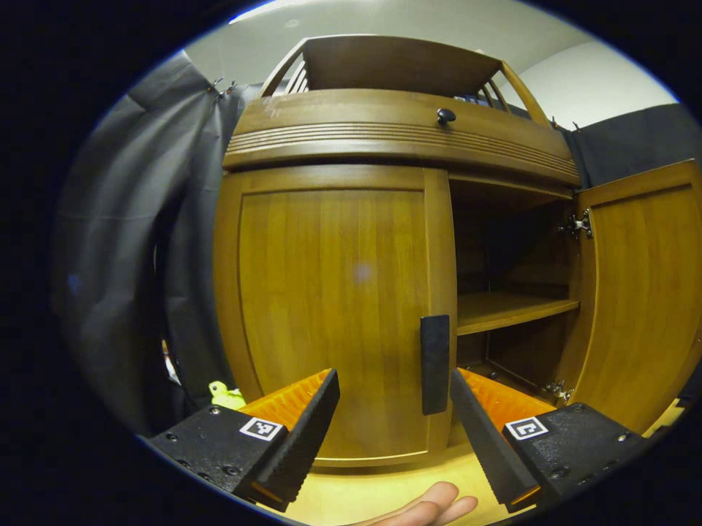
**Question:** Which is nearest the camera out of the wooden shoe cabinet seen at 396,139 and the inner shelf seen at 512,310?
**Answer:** The wooden shoe cabinet.

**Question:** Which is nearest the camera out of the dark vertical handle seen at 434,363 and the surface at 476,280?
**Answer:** The dark vertical handle seen at 434,363.

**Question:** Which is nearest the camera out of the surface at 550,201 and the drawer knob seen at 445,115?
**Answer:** The drawer knob seen at 445,115.

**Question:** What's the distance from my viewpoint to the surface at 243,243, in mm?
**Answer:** 232 millimeters.

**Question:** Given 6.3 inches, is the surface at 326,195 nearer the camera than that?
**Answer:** No.

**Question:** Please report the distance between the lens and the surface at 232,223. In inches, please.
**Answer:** 9.1 inches.

